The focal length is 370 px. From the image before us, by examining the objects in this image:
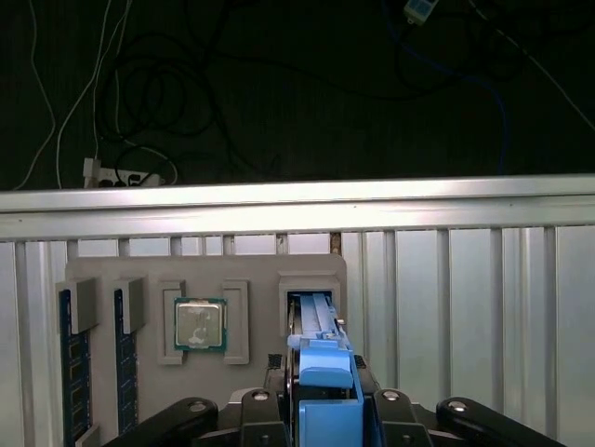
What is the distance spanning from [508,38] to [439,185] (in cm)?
110.1

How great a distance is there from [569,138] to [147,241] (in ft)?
4.180

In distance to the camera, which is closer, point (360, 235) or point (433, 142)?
point (360, 235)

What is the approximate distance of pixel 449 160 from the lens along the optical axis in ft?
3.601

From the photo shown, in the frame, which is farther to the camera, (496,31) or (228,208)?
(496,31)

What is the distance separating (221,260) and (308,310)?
93mm

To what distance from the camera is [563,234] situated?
0.891ft

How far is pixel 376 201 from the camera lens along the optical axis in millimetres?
274

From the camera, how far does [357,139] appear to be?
1.096 metres

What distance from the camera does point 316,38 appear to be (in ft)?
3.564

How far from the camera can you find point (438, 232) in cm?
27.3

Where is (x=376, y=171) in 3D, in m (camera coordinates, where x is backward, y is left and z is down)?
(-1.099, -0.235, -0.169)

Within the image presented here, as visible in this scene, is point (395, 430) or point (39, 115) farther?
point (39, 115)

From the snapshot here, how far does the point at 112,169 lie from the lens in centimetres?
110.1

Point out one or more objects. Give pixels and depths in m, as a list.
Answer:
- processor chip (199,324): 0.256 m
- disk (314,317): 0.189 m
- grey holder tray (252,269): 0.267 m

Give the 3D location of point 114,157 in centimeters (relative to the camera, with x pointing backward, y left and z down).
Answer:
(-110.9, 55.4, -21.4)

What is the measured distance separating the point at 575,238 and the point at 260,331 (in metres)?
0.243

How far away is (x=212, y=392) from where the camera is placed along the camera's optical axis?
0.883ft
